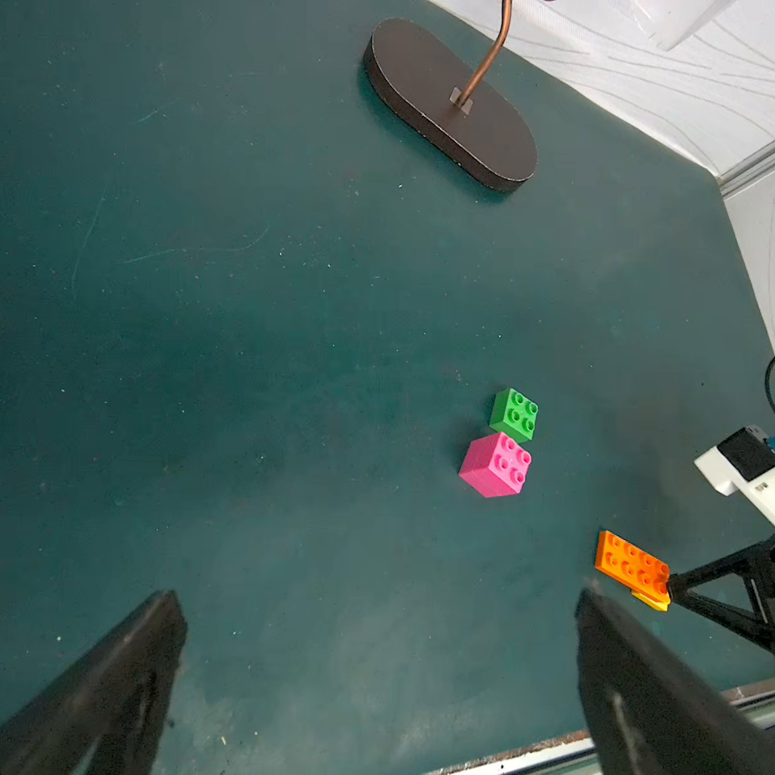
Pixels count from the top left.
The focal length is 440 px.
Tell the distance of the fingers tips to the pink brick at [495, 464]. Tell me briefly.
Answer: Distance from the fingertips to the pink brick at [495, 464]: 23cm.
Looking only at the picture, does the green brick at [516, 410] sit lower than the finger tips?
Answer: No.
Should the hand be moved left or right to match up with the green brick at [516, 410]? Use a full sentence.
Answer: To bring the tool in line with the green brick at [516, 410], nudge it right.
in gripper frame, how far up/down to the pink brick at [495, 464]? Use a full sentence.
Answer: The TCP, moving up or down in the gripper's own frame to center on the pink brick at [495, 464], needs to go 11cm down.
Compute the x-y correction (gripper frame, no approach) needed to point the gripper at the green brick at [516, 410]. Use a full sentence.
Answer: The sideways and vertical offset from the gripper's axis to the green brick at [516, 410] is 11cm to the right and 10cm down.
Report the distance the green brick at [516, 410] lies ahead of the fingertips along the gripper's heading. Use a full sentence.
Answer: Depth-wise, along the approach, the green brick at [516, 410] lies in front of the fingers by 24cm.
